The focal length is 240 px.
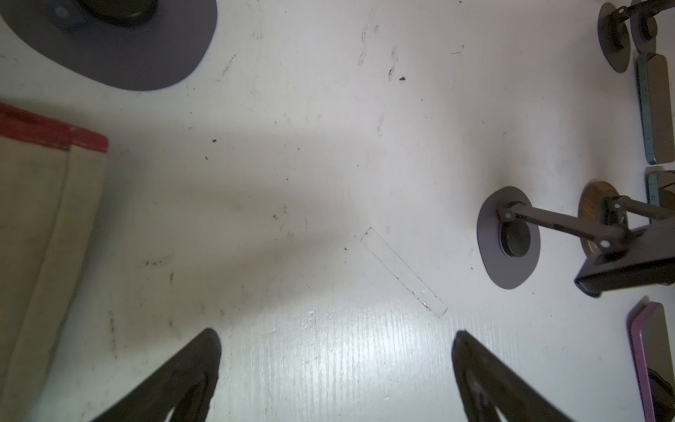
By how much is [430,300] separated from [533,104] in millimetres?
222

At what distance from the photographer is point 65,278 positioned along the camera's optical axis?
3.74 inches

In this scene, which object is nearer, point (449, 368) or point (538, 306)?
point (449, 368)

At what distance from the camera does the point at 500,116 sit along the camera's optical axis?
0.728 ft

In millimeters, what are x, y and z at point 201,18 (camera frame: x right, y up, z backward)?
(-74, 100, -130)

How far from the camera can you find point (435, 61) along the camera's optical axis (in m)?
0.195

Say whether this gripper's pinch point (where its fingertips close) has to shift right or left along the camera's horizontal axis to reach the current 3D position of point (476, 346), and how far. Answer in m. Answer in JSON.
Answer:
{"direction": "right", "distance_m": 0.049}

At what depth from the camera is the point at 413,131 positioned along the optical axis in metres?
0.182

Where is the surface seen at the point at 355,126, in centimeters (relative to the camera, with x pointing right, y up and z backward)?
(1.3, 5.4, -16.3)

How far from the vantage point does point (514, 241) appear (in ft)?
0.689

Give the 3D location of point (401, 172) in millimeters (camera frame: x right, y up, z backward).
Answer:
(49, 26, -175)

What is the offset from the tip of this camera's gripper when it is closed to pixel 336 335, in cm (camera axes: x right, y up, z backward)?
(0.2, -2.3, -5.5)

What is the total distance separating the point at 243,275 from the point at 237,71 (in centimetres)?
10.9

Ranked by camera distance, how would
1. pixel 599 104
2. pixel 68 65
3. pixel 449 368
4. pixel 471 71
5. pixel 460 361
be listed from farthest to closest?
pixel 599 104, pixel 471 71, pixel 449 368, pixel 68 65, pixel 460 361

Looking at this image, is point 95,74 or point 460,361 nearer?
point 460,361

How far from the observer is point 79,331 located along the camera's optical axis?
0.105 meters

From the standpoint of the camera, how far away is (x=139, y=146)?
117mm

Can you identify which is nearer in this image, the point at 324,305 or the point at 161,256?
the point at 161,256

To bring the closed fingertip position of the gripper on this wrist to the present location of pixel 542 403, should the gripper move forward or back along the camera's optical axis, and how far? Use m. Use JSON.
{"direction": "back", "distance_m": 0.034}

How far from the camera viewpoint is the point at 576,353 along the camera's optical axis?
9.69 inches

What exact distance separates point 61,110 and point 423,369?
9.89 inches

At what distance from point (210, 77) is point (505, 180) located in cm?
24.9

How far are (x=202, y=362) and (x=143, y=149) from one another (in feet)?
0.324

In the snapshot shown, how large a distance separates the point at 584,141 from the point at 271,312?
1.261 ft

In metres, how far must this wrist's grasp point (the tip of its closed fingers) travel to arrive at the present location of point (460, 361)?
0.048

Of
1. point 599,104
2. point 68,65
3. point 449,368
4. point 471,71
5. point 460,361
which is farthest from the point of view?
point 599,104

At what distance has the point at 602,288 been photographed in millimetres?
145
